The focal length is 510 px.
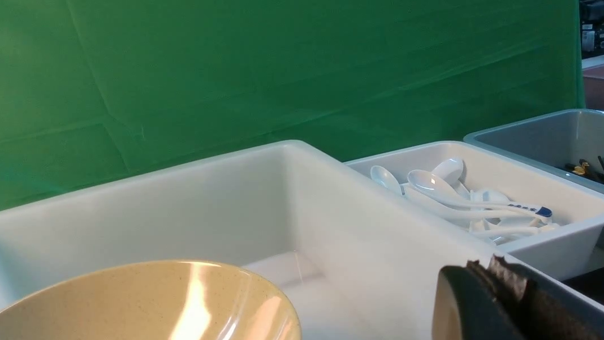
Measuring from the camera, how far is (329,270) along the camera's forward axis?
59.0 centimetres

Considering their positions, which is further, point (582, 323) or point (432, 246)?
point (432, 246)

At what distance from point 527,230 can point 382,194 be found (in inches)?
7.07

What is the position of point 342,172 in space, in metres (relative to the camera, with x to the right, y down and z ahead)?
(0.042, 0.002, 0.534)

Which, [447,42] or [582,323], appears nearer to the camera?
[582,323]

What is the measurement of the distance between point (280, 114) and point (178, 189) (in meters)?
0.170

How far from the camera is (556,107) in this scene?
0.815 m

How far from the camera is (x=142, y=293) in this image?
0.415 meters

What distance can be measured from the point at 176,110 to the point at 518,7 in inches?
19.74

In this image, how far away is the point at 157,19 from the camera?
1.924 feet

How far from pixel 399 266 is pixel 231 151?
300 millimetres

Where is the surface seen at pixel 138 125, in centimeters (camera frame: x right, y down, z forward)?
(-19.9, -5.4, 61.8)

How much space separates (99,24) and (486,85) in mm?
535

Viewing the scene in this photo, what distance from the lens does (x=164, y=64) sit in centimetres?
60.5

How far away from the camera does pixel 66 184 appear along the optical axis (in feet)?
2.012

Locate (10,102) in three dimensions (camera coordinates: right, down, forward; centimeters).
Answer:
(-32.6, -7.5, 56.6)

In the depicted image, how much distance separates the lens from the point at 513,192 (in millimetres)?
633

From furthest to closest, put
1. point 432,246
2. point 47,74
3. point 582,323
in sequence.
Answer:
point 47,74 → point 432,246 → point 582,323

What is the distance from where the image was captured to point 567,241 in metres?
0.497

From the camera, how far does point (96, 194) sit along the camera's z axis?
1.840ft

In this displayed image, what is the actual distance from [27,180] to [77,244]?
106 millimetres

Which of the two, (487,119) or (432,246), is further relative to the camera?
(487,119)

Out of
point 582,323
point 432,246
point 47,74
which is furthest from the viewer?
point 47,74
